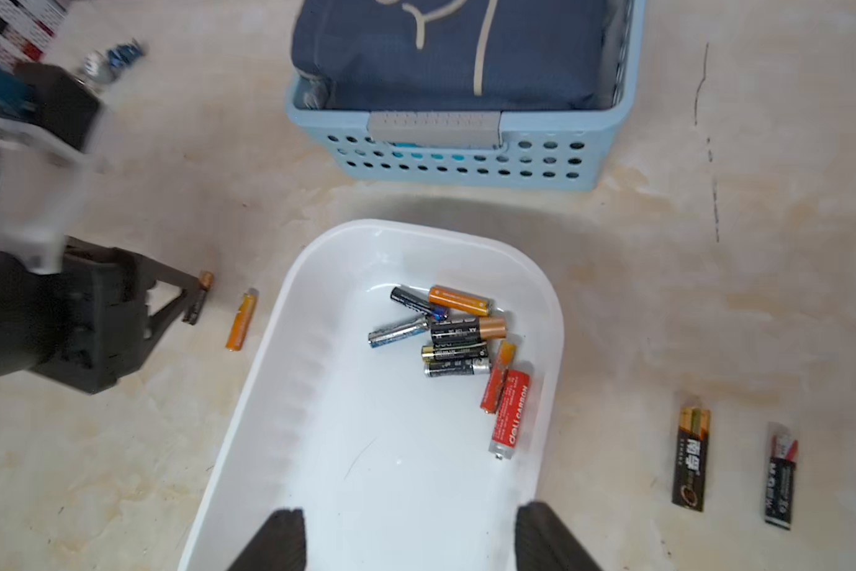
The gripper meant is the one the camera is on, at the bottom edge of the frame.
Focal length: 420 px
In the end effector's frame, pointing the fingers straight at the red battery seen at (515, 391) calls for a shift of 2.5 inches right and 2.7 inches down.
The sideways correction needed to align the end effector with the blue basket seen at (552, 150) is 3.4 inches right.
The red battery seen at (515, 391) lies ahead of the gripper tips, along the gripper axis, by 5.5 inches.
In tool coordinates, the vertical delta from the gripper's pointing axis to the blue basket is 2.0 inches up.
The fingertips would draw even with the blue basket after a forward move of 7.9 inches.
